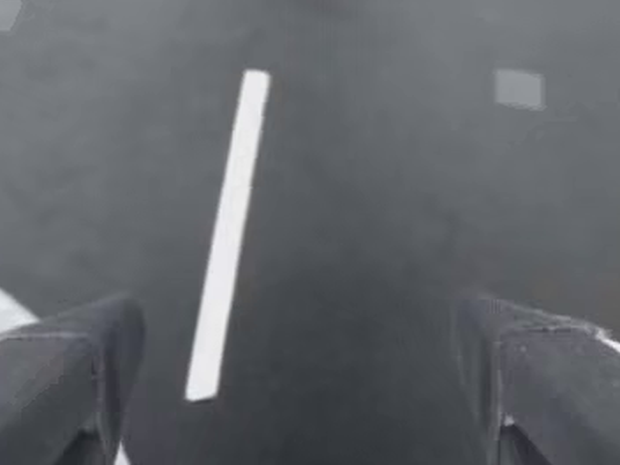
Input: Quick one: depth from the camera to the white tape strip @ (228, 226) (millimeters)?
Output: ~387 millimeters
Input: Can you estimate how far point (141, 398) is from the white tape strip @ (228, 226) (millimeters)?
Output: ~70 millimeters
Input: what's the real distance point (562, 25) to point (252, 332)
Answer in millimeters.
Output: ~190 millimeters
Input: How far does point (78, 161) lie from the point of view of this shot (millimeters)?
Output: ~393 millimeters
